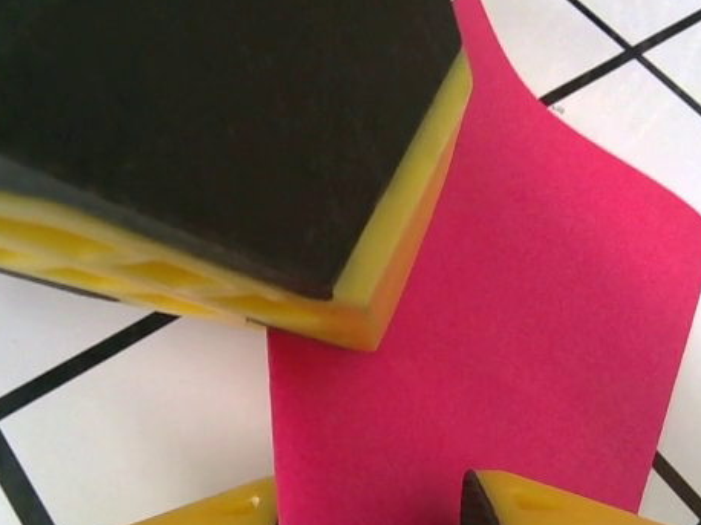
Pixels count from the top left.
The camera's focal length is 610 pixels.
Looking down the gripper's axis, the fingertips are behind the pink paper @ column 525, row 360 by 3.5 centimeters.
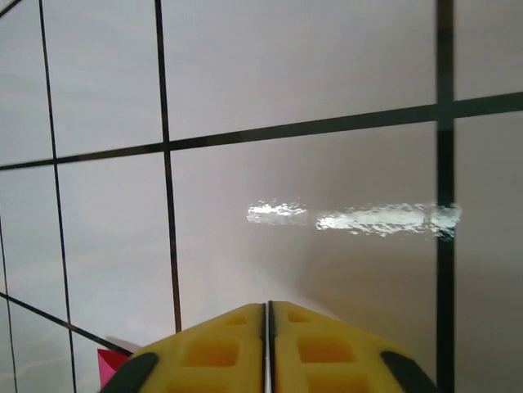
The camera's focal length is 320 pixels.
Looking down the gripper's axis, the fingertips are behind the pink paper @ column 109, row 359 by 4.3 centimeters.
